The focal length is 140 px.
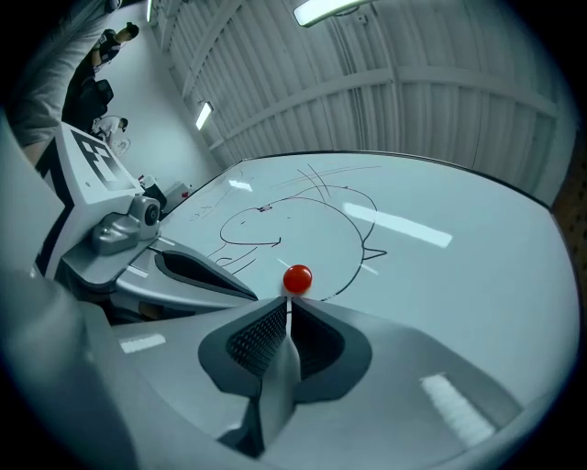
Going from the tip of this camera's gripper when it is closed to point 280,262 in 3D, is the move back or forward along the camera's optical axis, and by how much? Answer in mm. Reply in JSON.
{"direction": "forward", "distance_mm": 53}

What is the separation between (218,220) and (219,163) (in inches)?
166.45

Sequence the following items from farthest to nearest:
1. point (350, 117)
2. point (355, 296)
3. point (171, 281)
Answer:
point (350, 117), point (355, 296), point (171, 281)

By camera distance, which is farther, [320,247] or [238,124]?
[238,124]

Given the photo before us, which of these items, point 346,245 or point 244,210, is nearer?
point 346,245

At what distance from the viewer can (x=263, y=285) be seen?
14.4cm

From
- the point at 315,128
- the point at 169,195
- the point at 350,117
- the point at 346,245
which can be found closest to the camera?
the point at 346,245

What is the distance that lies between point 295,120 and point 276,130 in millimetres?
405

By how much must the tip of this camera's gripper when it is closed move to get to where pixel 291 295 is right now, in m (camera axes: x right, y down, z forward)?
(0.006, 0.009, 0.021)

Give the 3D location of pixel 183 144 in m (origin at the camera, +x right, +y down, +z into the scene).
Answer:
(-2.721, -2.172, 2.613)

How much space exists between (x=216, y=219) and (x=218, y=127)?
3.345 m

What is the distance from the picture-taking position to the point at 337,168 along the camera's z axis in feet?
0.937

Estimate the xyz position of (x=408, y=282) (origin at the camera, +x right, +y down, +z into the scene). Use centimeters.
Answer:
(10.4, 4.6, 9.8)

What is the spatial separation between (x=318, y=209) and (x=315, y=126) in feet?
5.620

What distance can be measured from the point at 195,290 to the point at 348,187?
0.243 m

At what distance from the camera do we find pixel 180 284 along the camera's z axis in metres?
0.070

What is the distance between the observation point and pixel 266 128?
1836mm

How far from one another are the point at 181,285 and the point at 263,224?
16.0 centimetres

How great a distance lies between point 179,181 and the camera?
2805 mm

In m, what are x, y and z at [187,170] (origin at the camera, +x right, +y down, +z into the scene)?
(-2.674, -1.553, 2.880)

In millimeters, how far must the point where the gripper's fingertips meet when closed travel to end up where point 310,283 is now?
32

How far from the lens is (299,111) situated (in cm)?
135.9

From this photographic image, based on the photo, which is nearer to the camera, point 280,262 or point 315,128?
point 280,262

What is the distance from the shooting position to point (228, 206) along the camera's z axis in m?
0.322

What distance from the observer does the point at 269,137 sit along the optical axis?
1945 millimetres

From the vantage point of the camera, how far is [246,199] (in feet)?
1.023

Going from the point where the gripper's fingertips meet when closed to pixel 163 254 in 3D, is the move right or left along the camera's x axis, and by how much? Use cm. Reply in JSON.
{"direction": "left", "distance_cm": 9.3}
